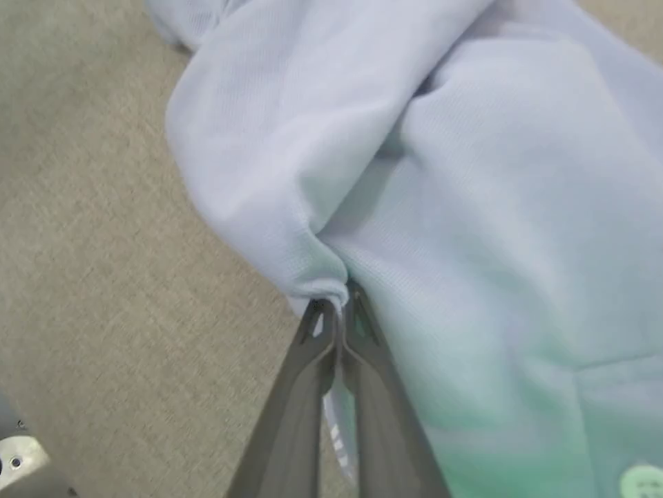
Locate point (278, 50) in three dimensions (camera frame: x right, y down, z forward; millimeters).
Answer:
(-20, -75, 128)

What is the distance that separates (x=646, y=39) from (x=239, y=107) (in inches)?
9.22

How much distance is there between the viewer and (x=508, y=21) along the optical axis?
0.440ft

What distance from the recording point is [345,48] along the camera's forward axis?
0.393ft

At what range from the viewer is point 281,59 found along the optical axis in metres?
0.128

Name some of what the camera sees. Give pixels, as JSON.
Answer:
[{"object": "garment", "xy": [521, 172]}]

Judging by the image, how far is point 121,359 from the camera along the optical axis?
129mm

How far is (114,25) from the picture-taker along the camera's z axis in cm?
16.2

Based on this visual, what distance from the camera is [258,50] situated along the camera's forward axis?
126 millimetres

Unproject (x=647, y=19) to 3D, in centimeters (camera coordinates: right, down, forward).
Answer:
(19.1, -13.9, 19.0)

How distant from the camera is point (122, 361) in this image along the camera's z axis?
129 mm

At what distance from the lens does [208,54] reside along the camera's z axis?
0.126m
